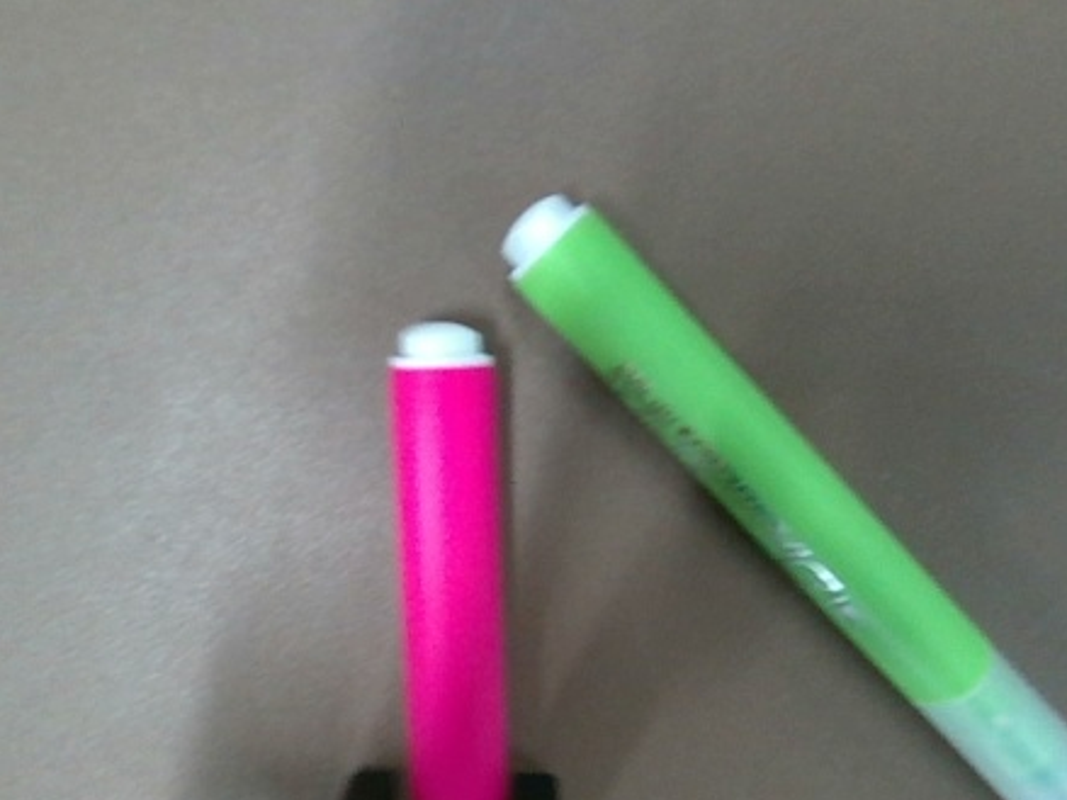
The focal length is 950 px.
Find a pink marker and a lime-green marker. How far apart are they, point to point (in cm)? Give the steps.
Pink marker: pixel (453, 587), depth ≈ 13.5 cm
Lime-green marker: pixel (795, 526), depth ≈ 13.8 cm
Offset in the image plane ≈ 5.1 cm
Depth offset = 13.8 − 13.5 = 0.3 cm
Total distance = √(offset in the image plane² + depth offset²) = √(5.1² + 0.3²) = 5.1 cm
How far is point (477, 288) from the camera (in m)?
0.143
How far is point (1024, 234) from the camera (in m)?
0.142
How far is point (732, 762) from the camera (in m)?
0.153
